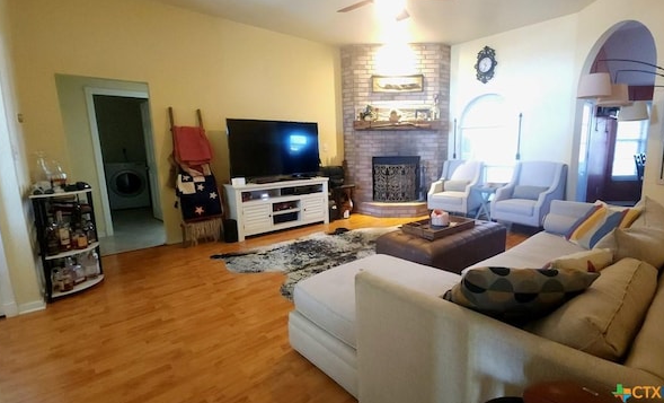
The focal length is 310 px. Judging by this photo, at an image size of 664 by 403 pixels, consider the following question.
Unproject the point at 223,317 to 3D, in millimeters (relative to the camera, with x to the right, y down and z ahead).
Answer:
(-735, 792, 2183)

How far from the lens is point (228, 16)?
12.8 ft

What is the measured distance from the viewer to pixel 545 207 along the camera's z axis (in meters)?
3.51

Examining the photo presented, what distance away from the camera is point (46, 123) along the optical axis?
309cm

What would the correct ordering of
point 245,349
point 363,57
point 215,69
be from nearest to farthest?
point 245,349, point 215,69, point 363,57

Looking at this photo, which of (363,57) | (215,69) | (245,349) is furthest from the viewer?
(363,57)

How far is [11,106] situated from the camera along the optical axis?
2.49m

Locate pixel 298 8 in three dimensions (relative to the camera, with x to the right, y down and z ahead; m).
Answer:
(-0.39, -2.26, 3.64)

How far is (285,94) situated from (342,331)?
3962 mm

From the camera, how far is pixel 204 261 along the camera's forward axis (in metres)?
3.29

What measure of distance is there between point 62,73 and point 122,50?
1.97 feet

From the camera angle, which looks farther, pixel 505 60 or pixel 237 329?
pixel 505 60

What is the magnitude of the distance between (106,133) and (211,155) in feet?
12.4

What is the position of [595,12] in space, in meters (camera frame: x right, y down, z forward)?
(3.04, -2.17, 3.45)

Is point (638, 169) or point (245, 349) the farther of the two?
point (638, 169)

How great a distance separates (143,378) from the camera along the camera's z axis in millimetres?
1646

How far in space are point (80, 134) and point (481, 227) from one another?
465 cm

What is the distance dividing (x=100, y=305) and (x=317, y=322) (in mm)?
1878

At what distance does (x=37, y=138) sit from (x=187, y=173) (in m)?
1.31

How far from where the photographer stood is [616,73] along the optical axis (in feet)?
16.7

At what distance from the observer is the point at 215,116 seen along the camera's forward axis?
4.08 m

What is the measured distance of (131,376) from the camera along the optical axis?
167 centimetres

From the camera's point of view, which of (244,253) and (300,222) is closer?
(244,253)
